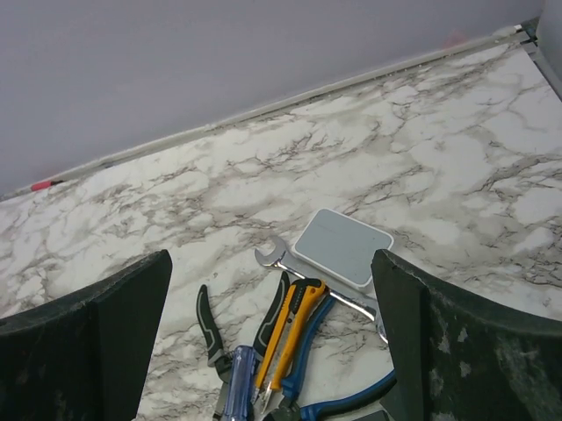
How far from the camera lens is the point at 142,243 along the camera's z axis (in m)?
0.550

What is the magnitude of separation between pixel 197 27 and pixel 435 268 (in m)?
0.477

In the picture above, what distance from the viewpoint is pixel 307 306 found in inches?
14.60

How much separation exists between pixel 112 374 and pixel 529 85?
545mm

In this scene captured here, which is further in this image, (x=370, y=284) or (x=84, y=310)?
(x=370, y=284)

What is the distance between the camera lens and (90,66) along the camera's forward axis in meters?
0.572

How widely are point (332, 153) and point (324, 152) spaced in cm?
1.3

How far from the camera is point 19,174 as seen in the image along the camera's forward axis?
80.1 cm

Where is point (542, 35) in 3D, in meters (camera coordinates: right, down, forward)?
(0.368, -0.253, 0.485)

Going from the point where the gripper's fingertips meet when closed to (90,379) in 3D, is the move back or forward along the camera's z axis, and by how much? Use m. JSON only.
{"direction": "back", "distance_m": 0.062}

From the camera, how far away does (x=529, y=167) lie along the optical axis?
38.2 cm

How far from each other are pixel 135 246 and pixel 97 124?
295 mm

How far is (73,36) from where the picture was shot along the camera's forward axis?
0.529 m

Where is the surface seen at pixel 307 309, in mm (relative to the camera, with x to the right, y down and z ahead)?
(26, 103, 370)

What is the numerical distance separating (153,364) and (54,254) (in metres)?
0.340

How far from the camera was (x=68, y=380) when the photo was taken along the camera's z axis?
79mm

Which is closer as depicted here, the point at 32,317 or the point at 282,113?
the point at 32,317

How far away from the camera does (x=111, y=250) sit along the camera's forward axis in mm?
569

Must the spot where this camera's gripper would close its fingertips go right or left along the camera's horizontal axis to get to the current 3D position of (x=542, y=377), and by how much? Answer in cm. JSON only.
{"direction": "right", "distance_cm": 4.6}

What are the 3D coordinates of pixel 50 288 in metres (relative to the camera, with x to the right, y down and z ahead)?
(-0.395, 0.127, 0.576)

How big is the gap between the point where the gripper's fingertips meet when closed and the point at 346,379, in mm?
246

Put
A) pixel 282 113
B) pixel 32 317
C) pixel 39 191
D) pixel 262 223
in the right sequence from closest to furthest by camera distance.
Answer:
pixel 32 317
pixel 262 223
pixel 282 113
pixel 39 191

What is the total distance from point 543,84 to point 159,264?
20.33 inches

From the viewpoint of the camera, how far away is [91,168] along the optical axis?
29.65 inches

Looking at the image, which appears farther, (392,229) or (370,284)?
(392,229)

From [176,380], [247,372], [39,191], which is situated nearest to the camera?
[247,372]

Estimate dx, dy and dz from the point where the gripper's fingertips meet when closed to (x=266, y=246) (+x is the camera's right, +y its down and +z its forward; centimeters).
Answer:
(-1.7, 2.5, 30.8)
